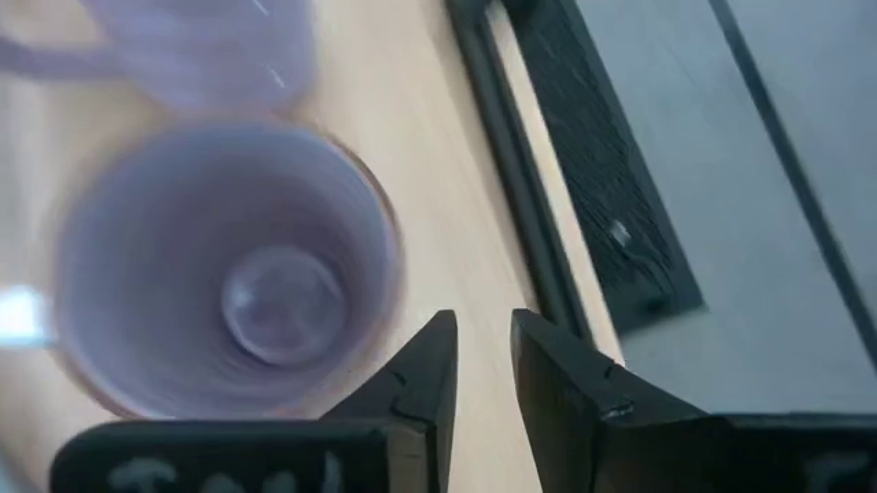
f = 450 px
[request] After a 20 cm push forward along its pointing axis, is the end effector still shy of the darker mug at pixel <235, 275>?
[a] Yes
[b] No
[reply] b
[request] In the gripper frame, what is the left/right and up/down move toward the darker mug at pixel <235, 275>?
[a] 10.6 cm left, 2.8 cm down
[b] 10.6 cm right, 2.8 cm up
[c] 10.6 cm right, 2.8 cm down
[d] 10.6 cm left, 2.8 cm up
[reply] a
